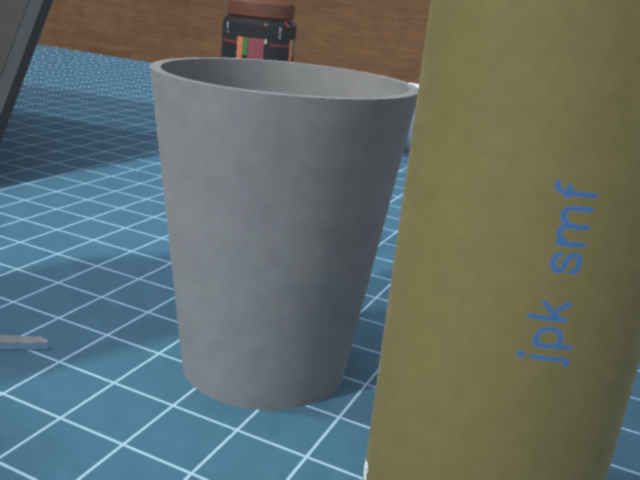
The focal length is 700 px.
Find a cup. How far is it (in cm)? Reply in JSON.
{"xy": [274, 217], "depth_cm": 19.0}
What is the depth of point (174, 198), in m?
0.203
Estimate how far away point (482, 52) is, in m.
0.115
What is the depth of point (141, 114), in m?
0.647
